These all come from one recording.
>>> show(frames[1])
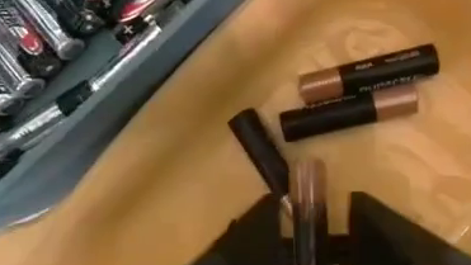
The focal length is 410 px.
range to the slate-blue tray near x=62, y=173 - 0.107m
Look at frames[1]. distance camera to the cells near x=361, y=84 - 0.125m
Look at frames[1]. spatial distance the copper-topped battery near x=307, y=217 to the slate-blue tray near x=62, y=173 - 0.070m
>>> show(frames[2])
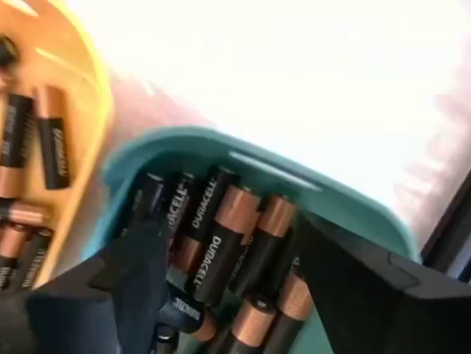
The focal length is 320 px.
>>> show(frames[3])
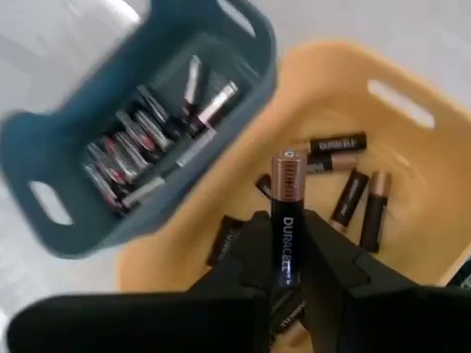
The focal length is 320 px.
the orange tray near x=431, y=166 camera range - 0.151m
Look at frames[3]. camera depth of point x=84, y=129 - 0.219m
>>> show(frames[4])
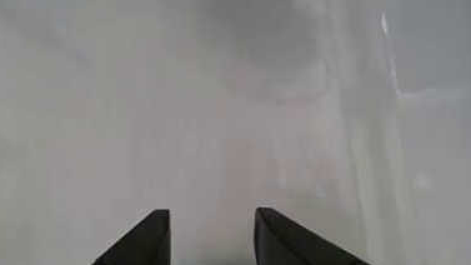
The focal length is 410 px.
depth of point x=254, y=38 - 0.367m
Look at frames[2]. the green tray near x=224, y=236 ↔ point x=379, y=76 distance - 0.105m
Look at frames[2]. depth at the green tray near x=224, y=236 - 0.127m
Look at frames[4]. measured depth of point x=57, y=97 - 0.385m
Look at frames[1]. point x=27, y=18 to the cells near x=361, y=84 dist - 0.119m
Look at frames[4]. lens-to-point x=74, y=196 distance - 0.361m
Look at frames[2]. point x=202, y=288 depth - 0.130m
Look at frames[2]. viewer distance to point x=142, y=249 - 0.075m
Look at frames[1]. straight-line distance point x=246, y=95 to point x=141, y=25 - 0.044m
